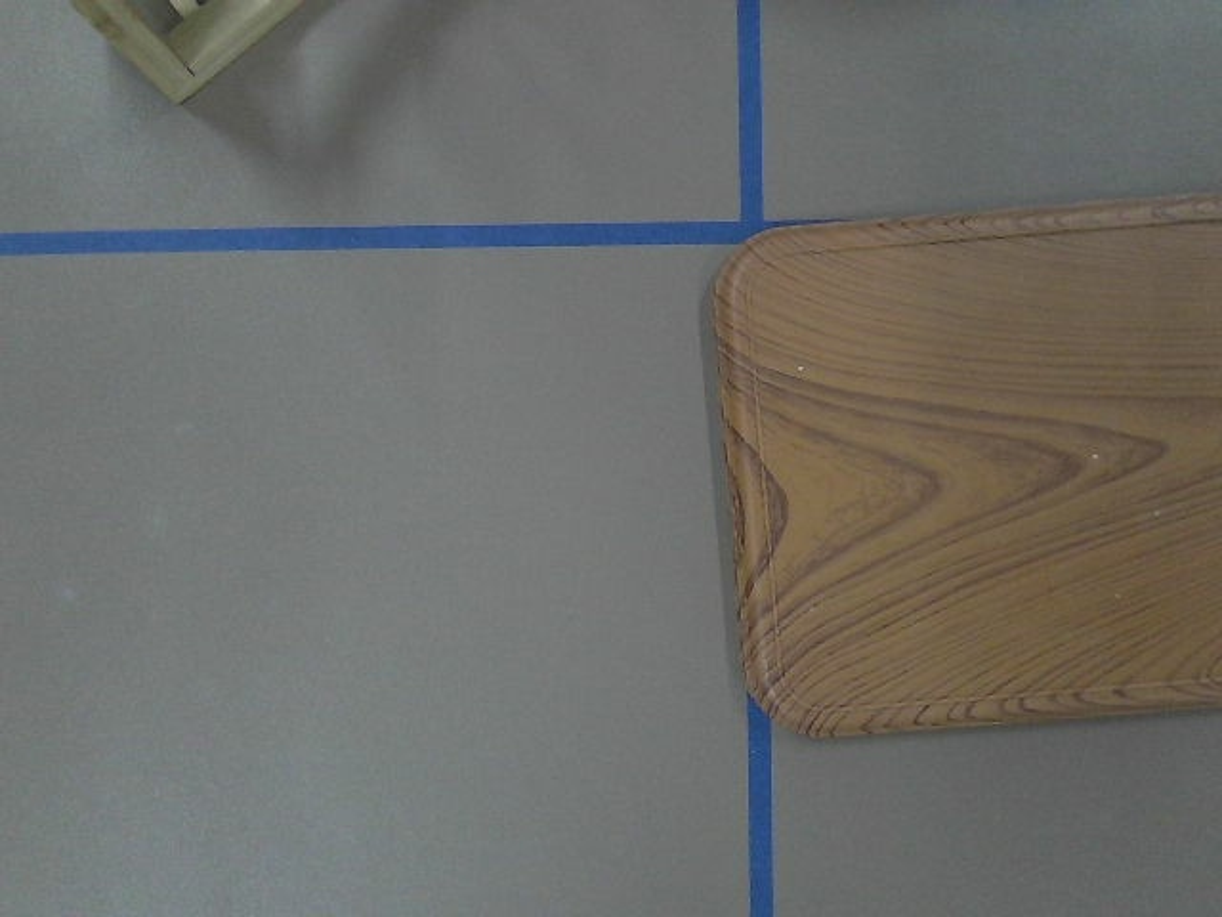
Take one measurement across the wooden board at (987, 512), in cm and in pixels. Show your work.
Actual size: about 21.1 cm
Edges: (964, 216), (1004, 721)
Size in the image = sqrt((1004 - 964)^2 + (721 - 216)^2) = 507 px
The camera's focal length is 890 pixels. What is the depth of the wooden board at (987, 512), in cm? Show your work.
Depth = focal length * actual size / size in the image = 890 * 21.1 / 507 = 37.0 cm
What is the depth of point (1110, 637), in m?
0.37
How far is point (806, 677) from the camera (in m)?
0.37
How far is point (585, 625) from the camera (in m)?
0.38
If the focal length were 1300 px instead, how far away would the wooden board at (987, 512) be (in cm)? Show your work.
Depth = focal length * actual size / size in the image = 1300 * 21.1 / 507 = 54.1 cm
